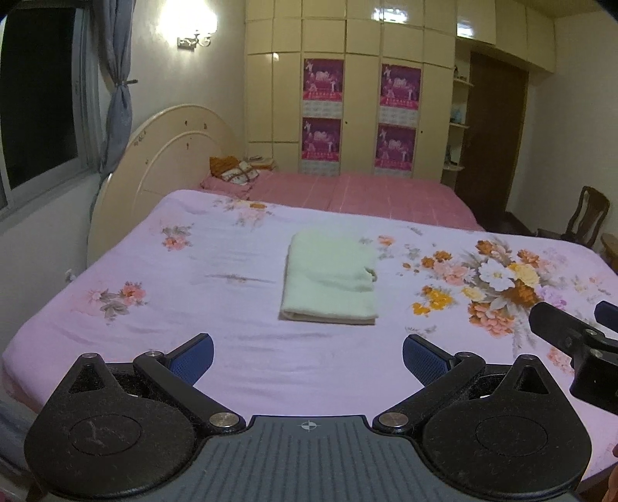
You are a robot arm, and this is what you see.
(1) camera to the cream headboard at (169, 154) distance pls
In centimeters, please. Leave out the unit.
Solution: 147.0
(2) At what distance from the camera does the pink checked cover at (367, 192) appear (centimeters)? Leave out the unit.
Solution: 191.5
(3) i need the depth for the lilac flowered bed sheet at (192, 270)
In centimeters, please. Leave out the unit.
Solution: 63.7
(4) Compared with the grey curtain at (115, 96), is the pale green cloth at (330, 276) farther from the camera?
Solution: no
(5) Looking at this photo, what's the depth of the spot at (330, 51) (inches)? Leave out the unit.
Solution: 84.1
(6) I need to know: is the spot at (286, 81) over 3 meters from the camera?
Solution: no
